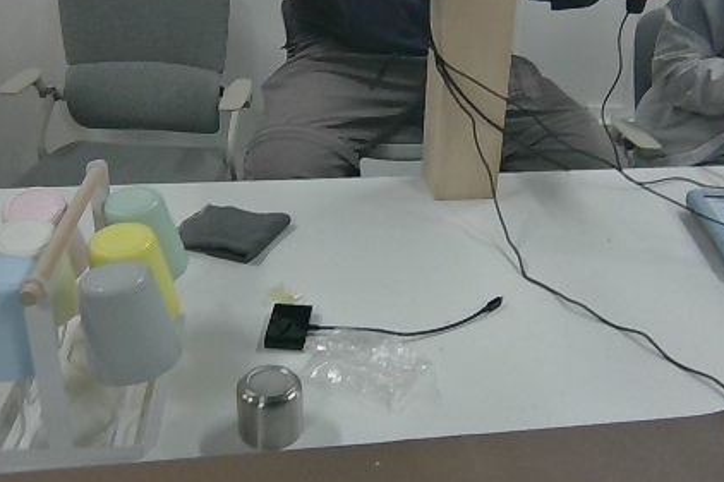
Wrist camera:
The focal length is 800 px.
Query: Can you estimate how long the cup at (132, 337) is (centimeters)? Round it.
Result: 10
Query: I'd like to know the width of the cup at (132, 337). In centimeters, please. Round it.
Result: 7
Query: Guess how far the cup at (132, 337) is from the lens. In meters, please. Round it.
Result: 0.63
